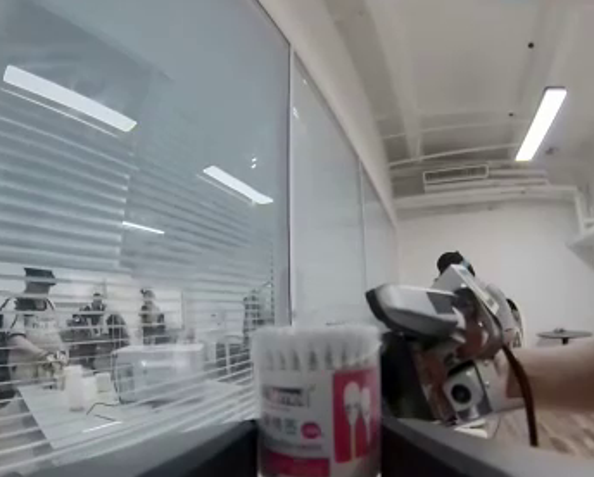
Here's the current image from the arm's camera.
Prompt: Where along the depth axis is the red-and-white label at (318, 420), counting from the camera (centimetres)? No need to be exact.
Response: Somewhere near 6 centimetres.

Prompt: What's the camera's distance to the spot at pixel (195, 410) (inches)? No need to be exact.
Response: 17 inches, roughly.

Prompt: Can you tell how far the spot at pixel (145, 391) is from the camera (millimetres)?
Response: 355 millimetres from the camera.

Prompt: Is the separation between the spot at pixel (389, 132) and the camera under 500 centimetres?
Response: yes

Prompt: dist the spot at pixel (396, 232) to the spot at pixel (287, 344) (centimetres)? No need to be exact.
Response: Approximately 379 centimetres.

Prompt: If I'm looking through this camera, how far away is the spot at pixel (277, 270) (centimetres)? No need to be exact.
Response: Its depth is about 75 centimetres.

